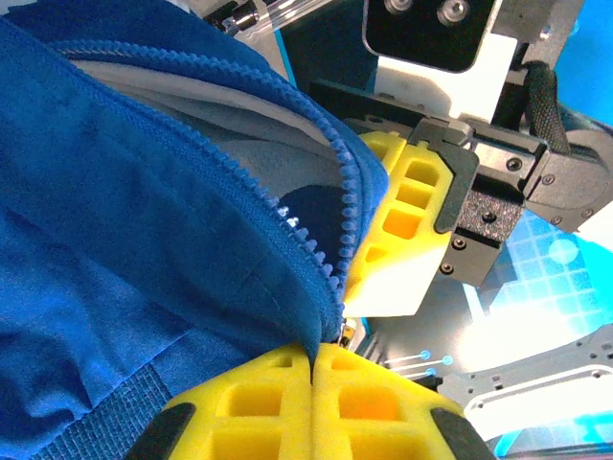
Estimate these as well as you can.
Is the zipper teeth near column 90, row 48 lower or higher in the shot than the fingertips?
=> higher
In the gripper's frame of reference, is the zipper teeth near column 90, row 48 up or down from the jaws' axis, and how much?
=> up 7.1 centimetres
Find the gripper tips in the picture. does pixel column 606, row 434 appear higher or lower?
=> lower
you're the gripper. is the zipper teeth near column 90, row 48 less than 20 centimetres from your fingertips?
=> yes
